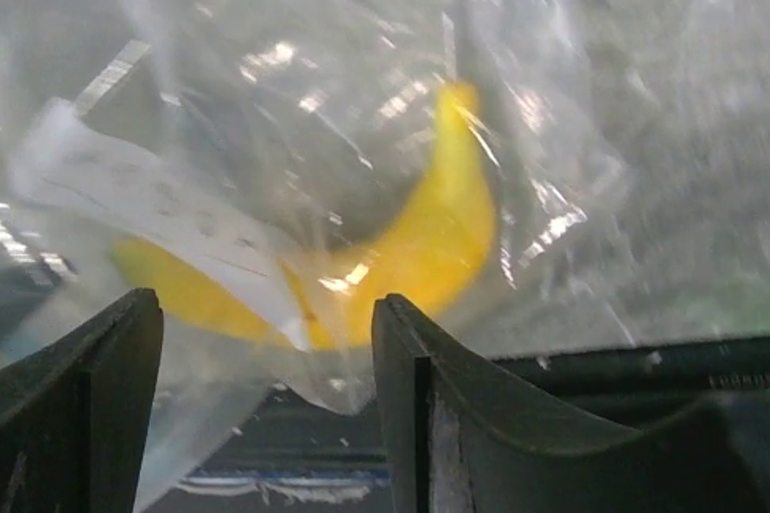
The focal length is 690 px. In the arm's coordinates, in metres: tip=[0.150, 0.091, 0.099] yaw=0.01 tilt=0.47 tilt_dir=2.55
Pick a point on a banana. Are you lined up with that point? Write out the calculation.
Banana: at (421, 259)
Where the gripper would land: (390, 119)
Offset right in the picture: about 0.018 m
Offset up in the picture: about -0.044 m
Picture right, in the arm's axes = (cos(yaw), sin(yaw)) = (cos(0.01), sin(0.01)) = (1.000, 0.010)
Picture up, in the arm's axes = (-sin(yaw), cos(yaw)) = (-0.010, 1.000)
Move = offset right * picture right + offset up * picture up = 0.018 * (1.000, 0.010) + (-0.044) * (-0.010, 1.000) = (0.018, -0.044) m
Goal = tip + move = (0.150, 0.091) + (0.018, -0.044) = (0.168, 0.047) m
Length of the move = sqrt(0.018^2 + (-0.044)^2) = 0.048 m
Lined up (within 0.02 m)? 0.048 >= 0.02, so no
